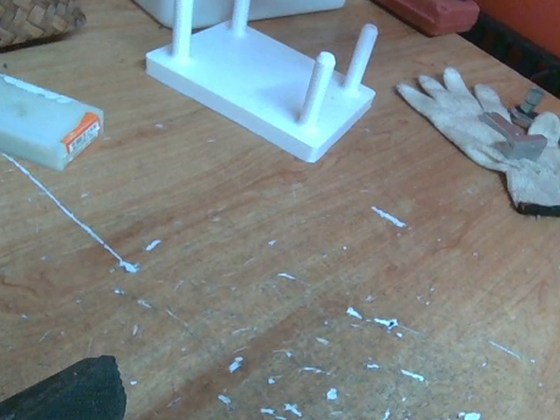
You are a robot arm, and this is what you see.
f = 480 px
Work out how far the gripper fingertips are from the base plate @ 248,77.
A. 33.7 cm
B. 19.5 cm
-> A
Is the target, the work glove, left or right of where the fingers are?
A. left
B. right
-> B
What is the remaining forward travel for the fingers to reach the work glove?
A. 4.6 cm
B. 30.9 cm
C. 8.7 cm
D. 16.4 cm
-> B
